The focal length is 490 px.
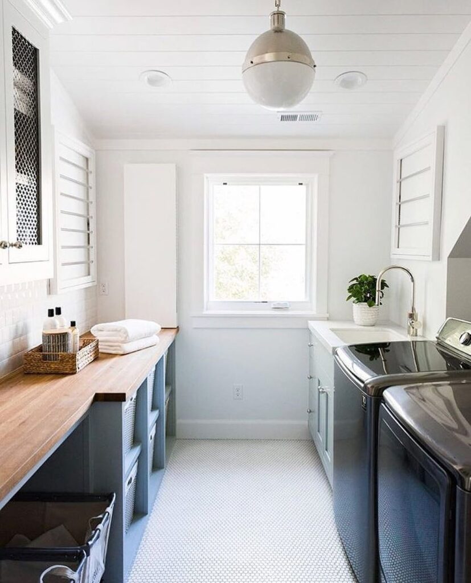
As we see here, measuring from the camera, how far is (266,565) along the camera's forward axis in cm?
212

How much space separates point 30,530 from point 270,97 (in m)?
1.78

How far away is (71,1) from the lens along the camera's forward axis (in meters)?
2.02

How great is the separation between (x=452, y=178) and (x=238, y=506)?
2009mm

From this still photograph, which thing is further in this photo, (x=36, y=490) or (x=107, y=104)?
(x=107, y=104)

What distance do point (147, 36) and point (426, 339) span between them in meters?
2.10

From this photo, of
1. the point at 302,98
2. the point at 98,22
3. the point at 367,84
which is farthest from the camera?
the point at 367,84

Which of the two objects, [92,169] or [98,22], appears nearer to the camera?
[98,22]

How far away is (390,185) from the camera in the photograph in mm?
3299

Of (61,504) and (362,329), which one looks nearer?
(61,504)

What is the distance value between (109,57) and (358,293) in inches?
77.9

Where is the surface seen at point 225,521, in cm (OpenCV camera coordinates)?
(-5, 116, 246)

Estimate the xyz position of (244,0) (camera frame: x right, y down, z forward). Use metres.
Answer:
(0.04, -1.20, 2.01)

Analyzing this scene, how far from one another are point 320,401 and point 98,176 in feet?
6.74

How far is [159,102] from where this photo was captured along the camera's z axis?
2846mm

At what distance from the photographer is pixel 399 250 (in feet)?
10.1

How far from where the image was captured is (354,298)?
10.5 feet

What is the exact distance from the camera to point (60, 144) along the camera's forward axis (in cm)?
262

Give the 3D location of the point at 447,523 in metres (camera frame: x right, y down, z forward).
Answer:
(0.50, 0.55, 1.15)

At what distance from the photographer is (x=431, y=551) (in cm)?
122

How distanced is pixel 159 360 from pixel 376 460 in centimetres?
137

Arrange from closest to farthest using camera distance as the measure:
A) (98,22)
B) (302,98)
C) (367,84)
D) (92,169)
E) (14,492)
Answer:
(14,492), (302,98), (98,22), (367,84), (92,169)

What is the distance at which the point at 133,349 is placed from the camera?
257 cm
